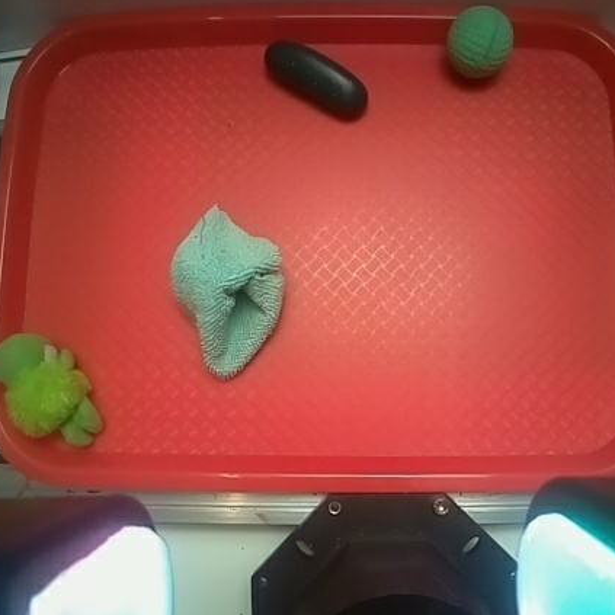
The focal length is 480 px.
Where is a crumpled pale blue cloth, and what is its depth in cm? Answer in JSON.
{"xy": [231, 290], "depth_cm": 25.2}
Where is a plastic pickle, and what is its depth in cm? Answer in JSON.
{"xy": [316, 80], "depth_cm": 29.1}
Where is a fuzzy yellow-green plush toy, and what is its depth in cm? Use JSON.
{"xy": [45, 390], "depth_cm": 26.5}
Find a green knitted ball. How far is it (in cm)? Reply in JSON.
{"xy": [480, 42], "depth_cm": 27.1}
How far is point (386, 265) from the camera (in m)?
0.294
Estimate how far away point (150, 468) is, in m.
0.278
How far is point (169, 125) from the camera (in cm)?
30.7
